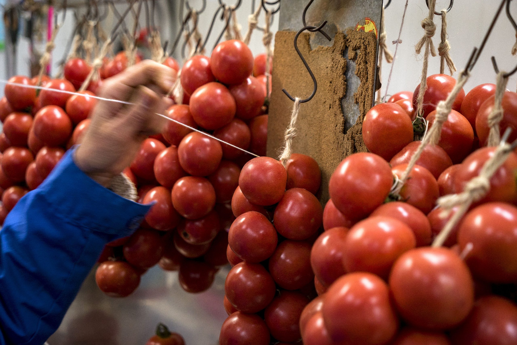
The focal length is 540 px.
### Depth order question: does the natural fiber rope at (497, 110) come after the ripe tomato at (432, 288) going away from the camera?
yes

### Tell me how much more distant the spot at pixel (250, 87) is than the metal s-hook at (305, 63).
roughly 115 mm

### What distance is the spot at pixel (397, 146) from the camera at?
roughly 381 mm

